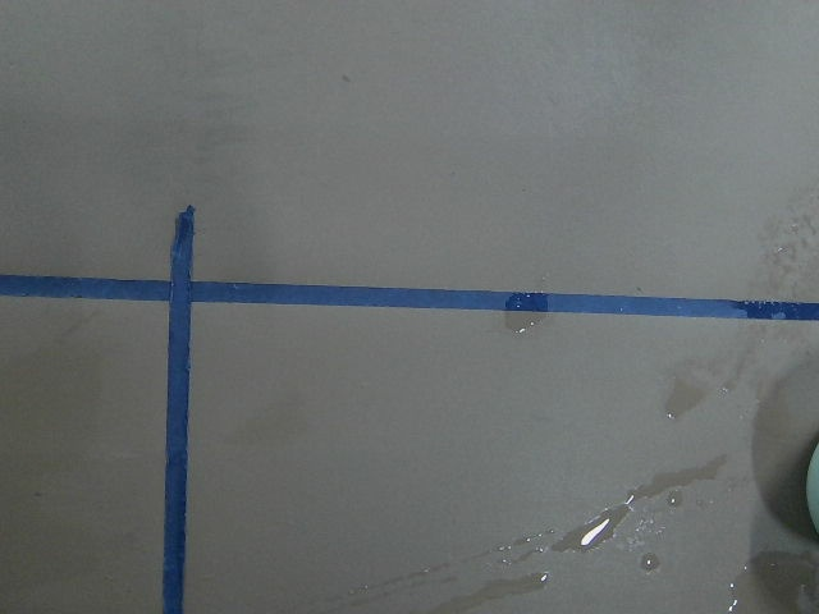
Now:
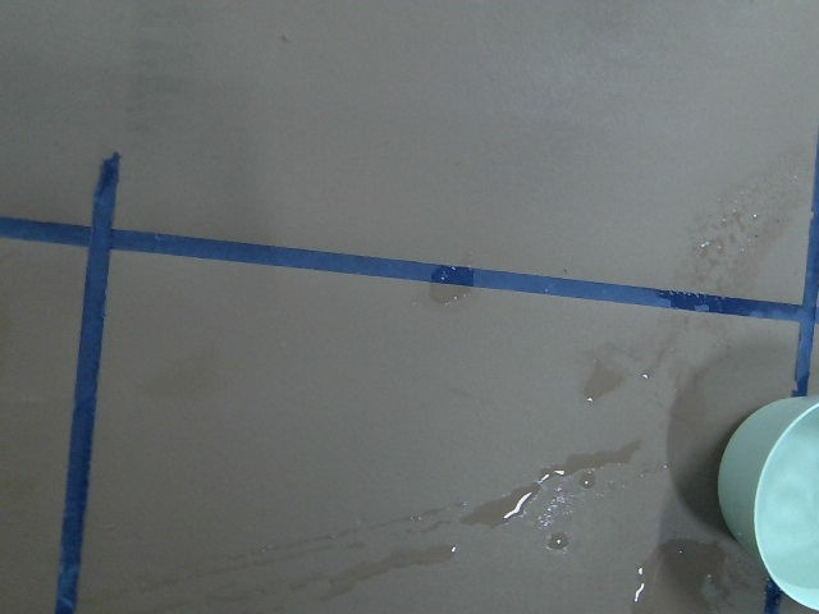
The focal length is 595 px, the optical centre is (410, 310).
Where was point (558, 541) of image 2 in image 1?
[649, 562]
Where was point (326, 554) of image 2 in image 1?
[420, 590]
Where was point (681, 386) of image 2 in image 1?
[763, 397]
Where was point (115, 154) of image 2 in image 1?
[189, 207]
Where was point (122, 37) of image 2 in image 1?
[188, 91]
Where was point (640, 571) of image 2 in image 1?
[732, 586]
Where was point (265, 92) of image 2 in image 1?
[331, 134]
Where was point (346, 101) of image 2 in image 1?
[410, 136]
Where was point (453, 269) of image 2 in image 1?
[527, 296]
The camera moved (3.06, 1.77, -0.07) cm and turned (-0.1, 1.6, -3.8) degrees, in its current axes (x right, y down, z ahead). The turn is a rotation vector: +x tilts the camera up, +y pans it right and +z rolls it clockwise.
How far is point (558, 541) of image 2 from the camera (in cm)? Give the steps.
Match in image 1: (649, 562)
Lens distortion: small
Corrected for the turn = (649, 562) rotated by (0.1, -1.6, 3.8) degrees = (613, 573)
Disparity in x = 613 − 558 = 55 px
Pixels from centre = 613 − 410 = 203 px
Depth = (focal length × move right − pixels from centre × move ahead) / disparity = (595 × 3.06 − 203 × (-0.07)) / 55 = (1820.7 − (-14.21)) / 55 = 1834.91 / 55 = 33.4 cm
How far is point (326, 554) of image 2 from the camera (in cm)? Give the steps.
Match in image 1: (420, 590)
Lens distortion: small
Corrected for the turn = (420, 590) rotated by (0.1, -1.6, 3.8) degrees = (385, 588)
Disparity in x = 385 − 326 = 59 px
Pixels from centre = 385 − 410 = -25 px
Depth = (focal length × move right − pixels from centre × move ahead) / disparity = (595 × 3.06 − (-25) × (-0.07)) / 59 = (1820.7 − 1.75) / 59 = 1818.95 / 59 = 30.8 cm
